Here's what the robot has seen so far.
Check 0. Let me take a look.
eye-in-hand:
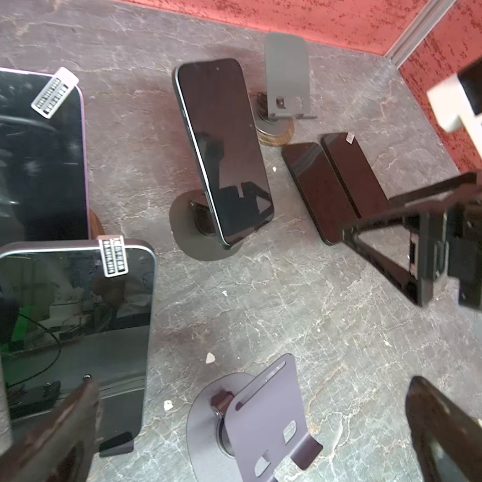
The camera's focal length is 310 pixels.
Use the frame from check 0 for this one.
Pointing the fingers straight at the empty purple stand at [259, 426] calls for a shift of 0.5cm right and 10.6cm down.
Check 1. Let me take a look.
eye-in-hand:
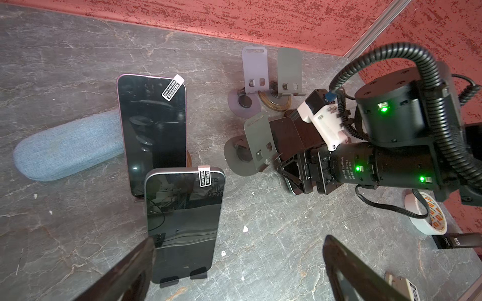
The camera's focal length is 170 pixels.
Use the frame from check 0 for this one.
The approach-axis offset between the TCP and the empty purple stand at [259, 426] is 5.6cm.
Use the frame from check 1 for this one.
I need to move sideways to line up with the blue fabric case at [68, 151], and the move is 22.6cm left.
